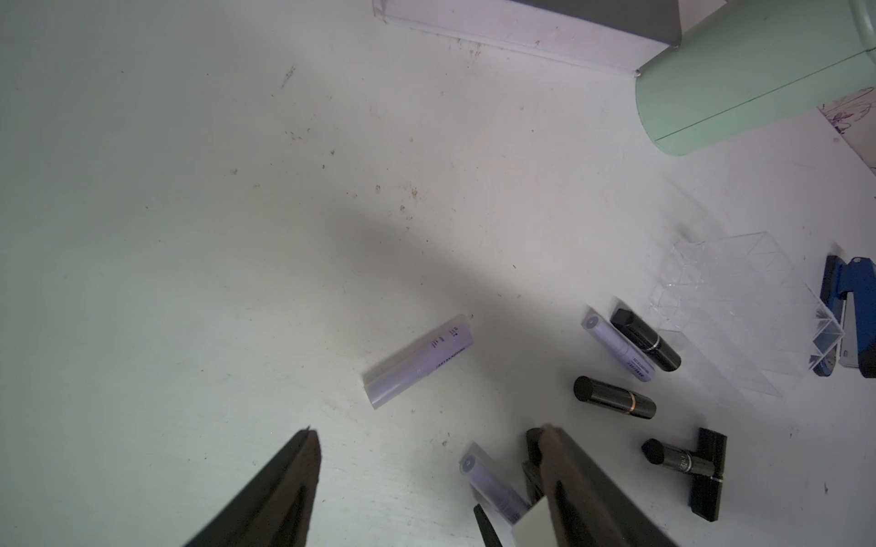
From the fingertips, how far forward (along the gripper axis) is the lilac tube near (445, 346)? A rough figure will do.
0.11 metres
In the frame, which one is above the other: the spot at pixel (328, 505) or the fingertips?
the fingertips
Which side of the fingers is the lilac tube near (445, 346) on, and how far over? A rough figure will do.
right 0.01 metres
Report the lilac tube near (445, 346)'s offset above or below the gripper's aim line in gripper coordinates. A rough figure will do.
down 0.05 metres
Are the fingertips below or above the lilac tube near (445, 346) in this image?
below
